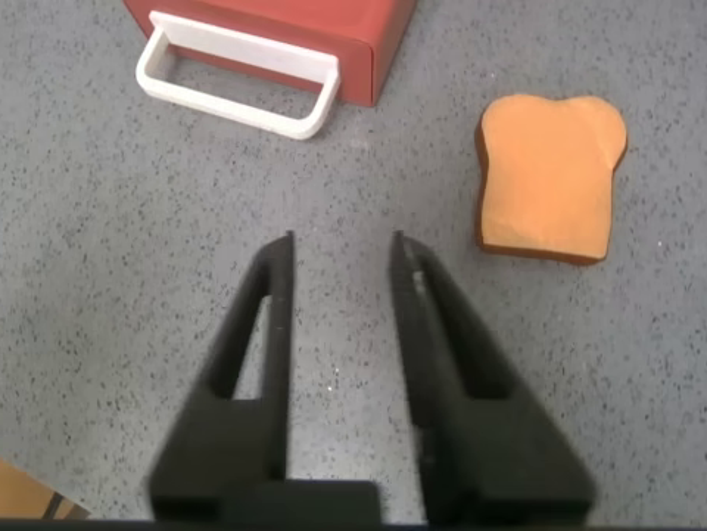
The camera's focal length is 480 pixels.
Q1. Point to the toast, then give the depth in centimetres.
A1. [550, 176], 33.4 centimeters

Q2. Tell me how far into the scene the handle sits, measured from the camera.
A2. 38.8 centimeters

